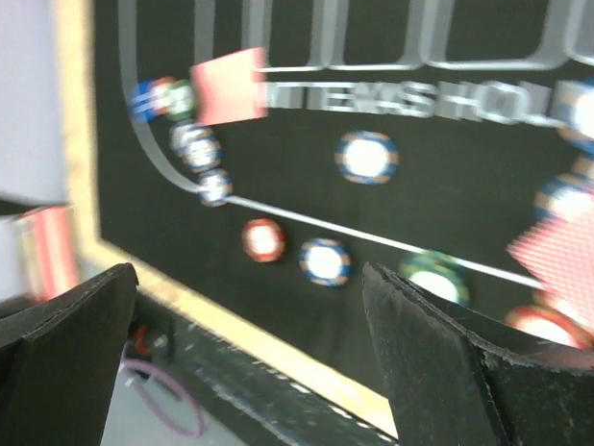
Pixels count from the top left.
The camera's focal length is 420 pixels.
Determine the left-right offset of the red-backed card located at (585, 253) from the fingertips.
Just about 18.2 cm right.
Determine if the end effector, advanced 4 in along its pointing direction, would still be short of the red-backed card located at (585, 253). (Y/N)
N.
